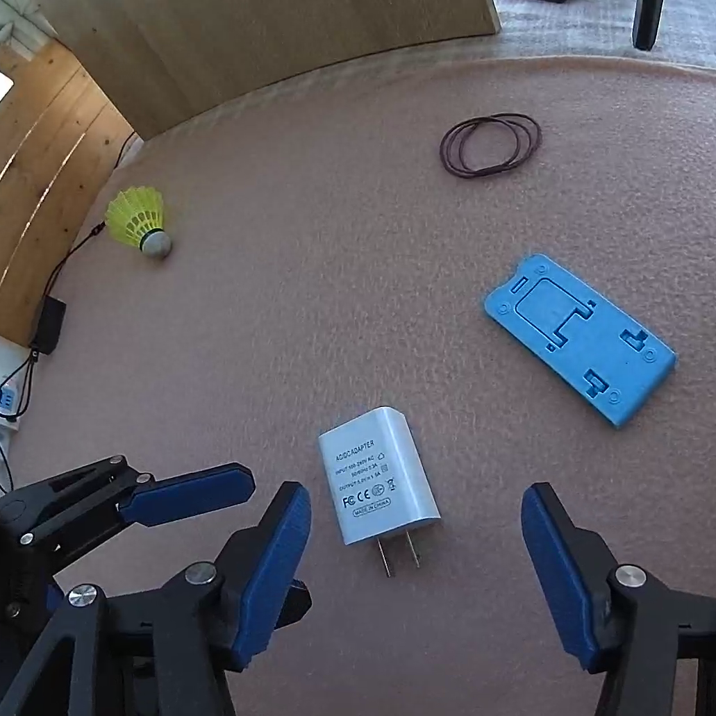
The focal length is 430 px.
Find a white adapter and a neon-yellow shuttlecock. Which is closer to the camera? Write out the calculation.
White adapter: pixel (378, 478), depth ~ 15.4 cm
Neon-yellow shuttlecock: pixel (140, 221), depth ~ 30.2 cm
Compare the depths: 15.4 < 30.2
Answer: white adapter
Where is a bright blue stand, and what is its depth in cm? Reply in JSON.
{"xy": [581, 342], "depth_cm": 15.4}
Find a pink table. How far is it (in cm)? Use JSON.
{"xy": [287, 314], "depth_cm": 22.9}
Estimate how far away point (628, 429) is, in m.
0.14
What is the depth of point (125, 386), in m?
0.29
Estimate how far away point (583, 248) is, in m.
0.17
